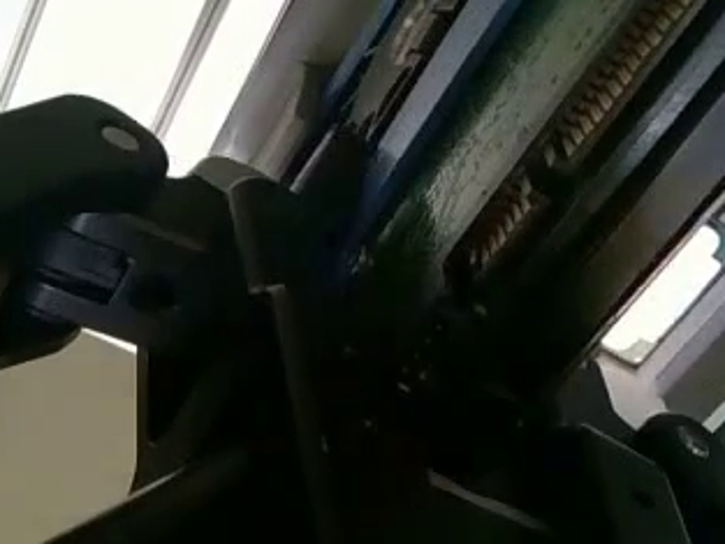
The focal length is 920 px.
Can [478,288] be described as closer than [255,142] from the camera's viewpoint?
Yes

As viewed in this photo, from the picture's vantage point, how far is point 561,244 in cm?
10.9

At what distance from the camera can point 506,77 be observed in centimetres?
12.3

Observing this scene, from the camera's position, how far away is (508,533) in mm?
92

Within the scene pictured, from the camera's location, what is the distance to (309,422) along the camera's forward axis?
0.09 meters

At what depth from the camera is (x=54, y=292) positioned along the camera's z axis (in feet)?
0.35

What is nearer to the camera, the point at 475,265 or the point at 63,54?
the point at 475,265

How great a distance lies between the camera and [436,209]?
0.406 feet

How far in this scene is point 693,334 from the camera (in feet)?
0.84

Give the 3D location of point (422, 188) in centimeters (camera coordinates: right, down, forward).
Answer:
(0.9, -1.2, 13.1)

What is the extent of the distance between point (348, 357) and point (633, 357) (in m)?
0.18

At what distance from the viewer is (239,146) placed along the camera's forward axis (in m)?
0.25

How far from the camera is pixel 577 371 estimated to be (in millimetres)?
118

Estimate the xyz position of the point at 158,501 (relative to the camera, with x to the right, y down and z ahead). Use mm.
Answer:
(-17, 19, 78)

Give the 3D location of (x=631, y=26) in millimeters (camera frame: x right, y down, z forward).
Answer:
(30, -28, 103)

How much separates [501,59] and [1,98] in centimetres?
17.2

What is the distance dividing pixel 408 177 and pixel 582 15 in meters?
0.04

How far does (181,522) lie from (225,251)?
4.5 cm

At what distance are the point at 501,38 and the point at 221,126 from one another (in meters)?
0.13

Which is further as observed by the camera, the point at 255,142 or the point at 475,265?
the point at 255,142

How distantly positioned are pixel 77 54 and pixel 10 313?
0.15m
